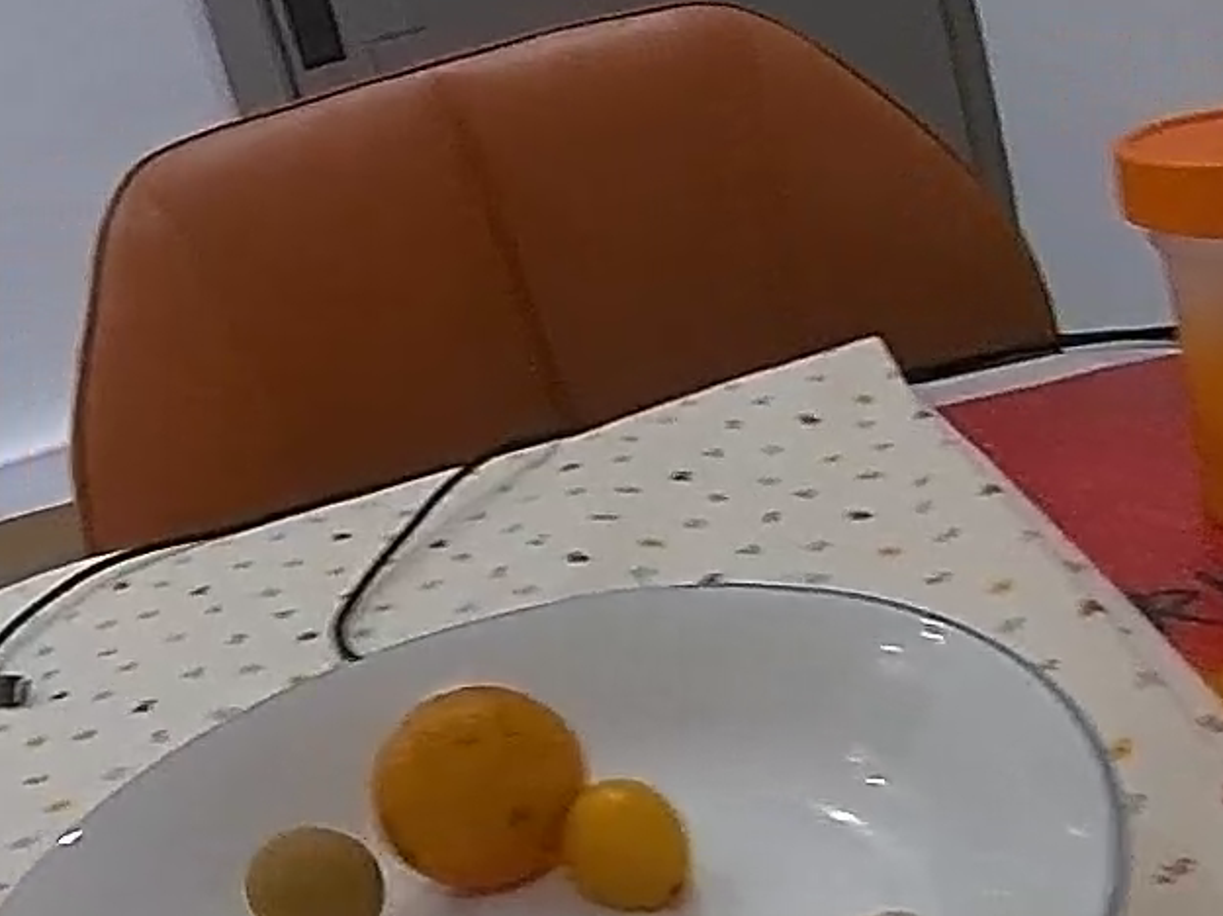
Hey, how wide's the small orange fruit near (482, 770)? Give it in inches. 1.5 inches.
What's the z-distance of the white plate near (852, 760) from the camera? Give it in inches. 11.1 inches.
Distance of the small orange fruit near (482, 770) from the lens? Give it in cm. 28.4 centimeters.
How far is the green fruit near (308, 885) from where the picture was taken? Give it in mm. 284 millimeters.
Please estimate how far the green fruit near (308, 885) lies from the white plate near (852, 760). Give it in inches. 4.3 inches.
